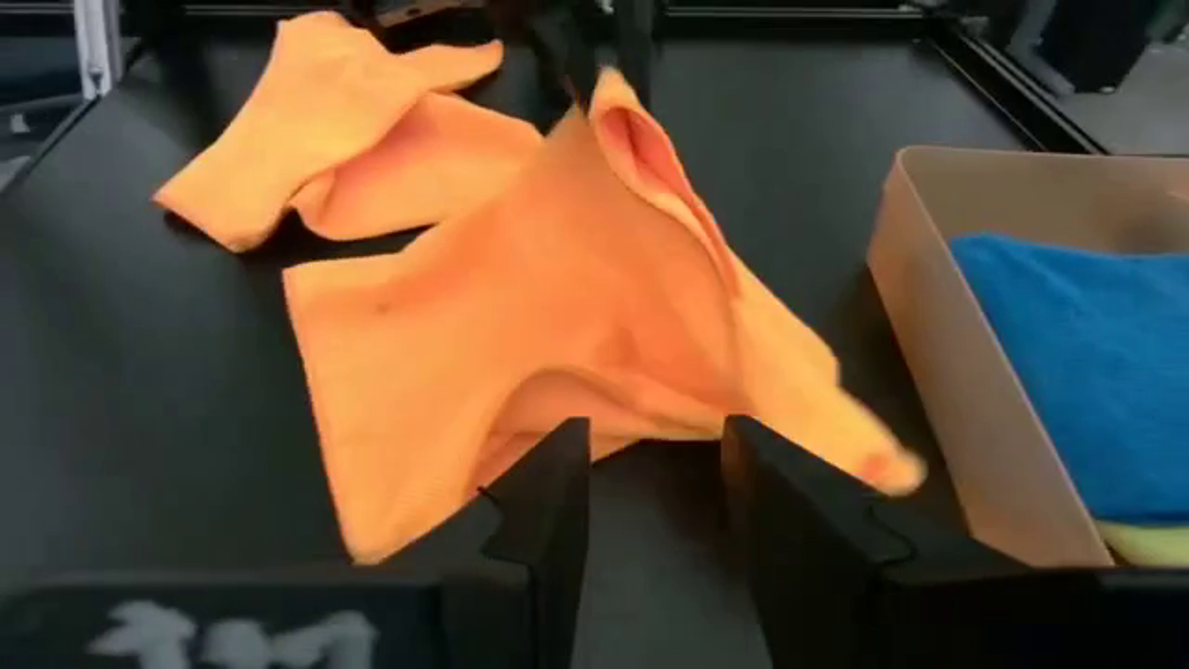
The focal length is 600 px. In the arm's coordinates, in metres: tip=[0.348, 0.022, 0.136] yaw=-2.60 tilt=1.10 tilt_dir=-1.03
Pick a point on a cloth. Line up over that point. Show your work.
Cloth: pixel (1087, 309)
Going straight down, the gripper lands at: (618, 660)
Gap right in the picture ≈ 0.231 m
Gap up in the picture ≈ 0.148 m
Picture right, in the arm's axes = (cos(yaw), sin(yaw)) = (cos(-2.60), sin(-2.60)) = (-0.857, -0.516)
Picture up, in the arm's axes = (-sin(yaw), cos(yaw)) = (0.516, -0.857)
Move = gap right × picture right + gap up × picture up = 0.231 × (-0.857, -0.516) + 0.148 × (0.516, -0.857) = (-0.122, -0.246) m
Goal = tip + move = (0.348, 0.022) + (-0.122, -0.246) = (0.226, -0.224) m
Distance to move = √((-0.122)² + (-0.246)²) = 0.275 m
Lined up to begin with (within 0.02 m)? 0.275 ≥ 0.02, so no
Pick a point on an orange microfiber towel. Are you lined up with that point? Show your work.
Orange microfiber towel: pixel (571, 305)
Going straight down, the gripper lands at: (618, 660)
Gap right in the picture ≈ -0.022 m
Gap up in the picture ≈ 0.148 m
Picture right, in the arm's axes = (cos(yaw), sin(yaw)) = (cos(-2.60), sin(-2.60)) = (-0.857, -0.516)
Picture up, in the arm's axes = (-sin(yaw), cos(yaw)) = (0.516, -0.857)
Move = gap right × picture right + gap up × picture up = -0.022 × (-0.857, -0.516) + 0.148 × (0.516, -0.857) = (0.095, -0.115) m
Goal = tip + move = (0.348, 0.022) + (0.095, -0.115) = (0.443, -0.093) m
Distance to move = √(0.095² + (-0.115)²) = 0.149 m
Lined up (within 0.02 m)? 0.149 ≥ 0.02, so no
